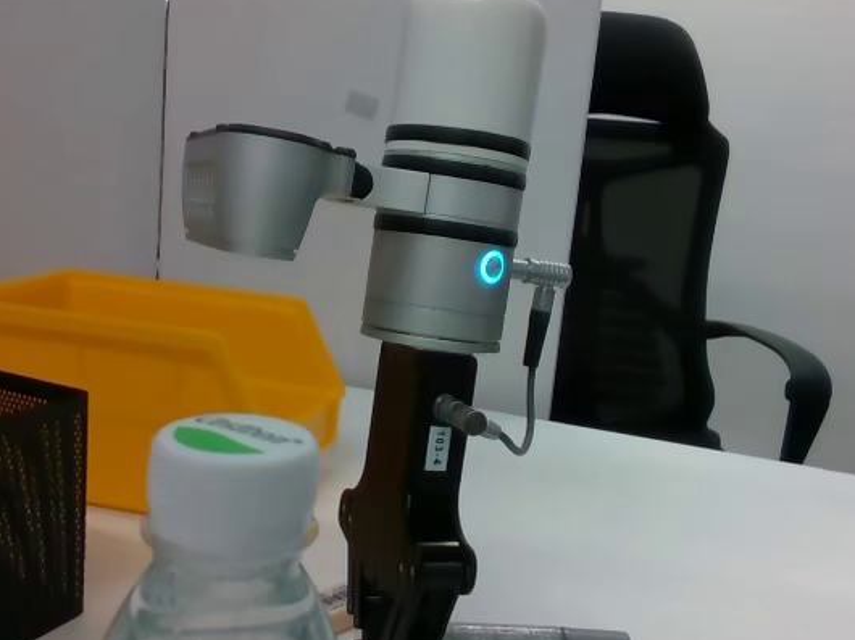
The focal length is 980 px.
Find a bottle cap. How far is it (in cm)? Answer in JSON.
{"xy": [233, 479], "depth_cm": 17.6}
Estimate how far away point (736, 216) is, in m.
2.411
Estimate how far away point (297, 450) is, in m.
0.186
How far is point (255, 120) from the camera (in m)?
0.922
